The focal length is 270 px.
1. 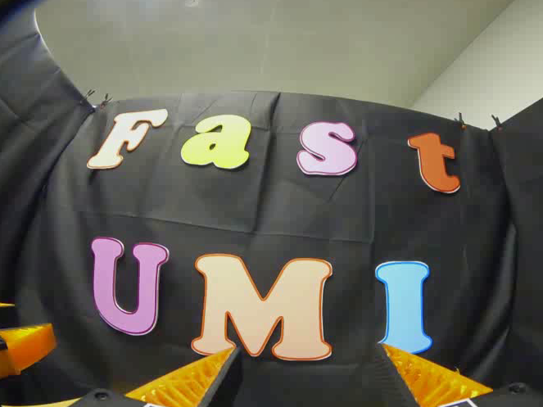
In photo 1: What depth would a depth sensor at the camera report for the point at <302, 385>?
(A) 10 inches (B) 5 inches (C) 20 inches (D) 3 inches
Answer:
(C)
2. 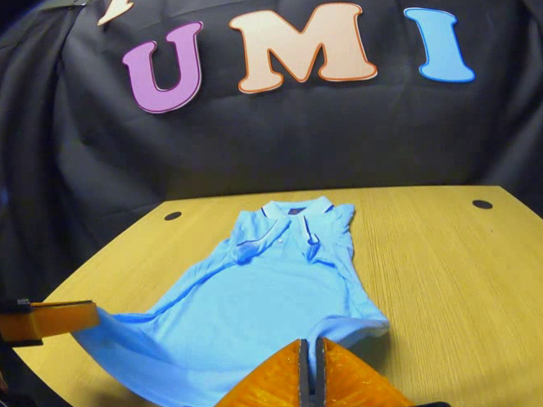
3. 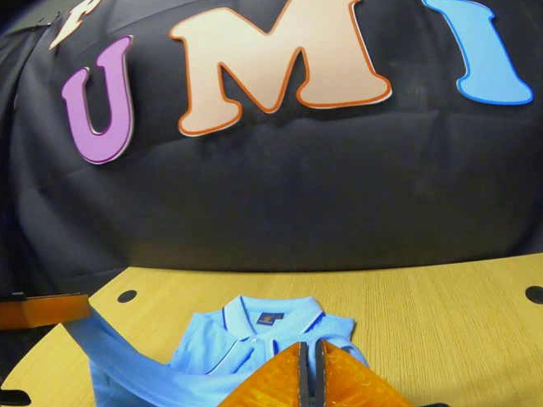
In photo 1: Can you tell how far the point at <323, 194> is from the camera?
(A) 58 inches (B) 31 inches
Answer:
(B)
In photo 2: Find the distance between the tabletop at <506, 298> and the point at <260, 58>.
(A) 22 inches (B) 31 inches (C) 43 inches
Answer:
(B)
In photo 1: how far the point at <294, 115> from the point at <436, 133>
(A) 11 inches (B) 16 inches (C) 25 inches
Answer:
(C)
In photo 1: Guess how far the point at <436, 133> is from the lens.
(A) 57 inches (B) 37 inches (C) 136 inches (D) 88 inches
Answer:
(B)
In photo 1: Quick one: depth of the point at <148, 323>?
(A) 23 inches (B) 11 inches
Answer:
(A)
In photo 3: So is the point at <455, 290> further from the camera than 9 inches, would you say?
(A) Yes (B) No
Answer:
(A)
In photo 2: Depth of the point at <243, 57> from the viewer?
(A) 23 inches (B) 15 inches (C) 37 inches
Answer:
(A)
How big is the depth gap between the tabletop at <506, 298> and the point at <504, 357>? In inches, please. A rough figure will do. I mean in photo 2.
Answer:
3 inches
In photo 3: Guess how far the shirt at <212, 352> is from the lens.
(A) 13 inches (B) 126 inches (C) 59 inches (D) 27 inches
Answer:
(A)
